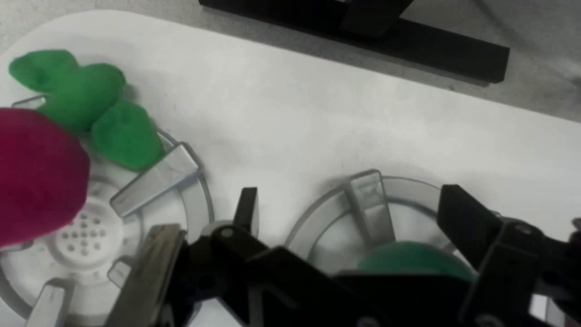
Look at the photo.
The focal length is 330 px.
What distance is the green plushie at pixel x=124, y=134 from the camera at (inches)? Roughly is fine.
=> Looks like 7 in.
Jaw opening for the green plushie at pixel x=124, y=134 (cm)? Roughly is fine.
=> Just about 3 cm.
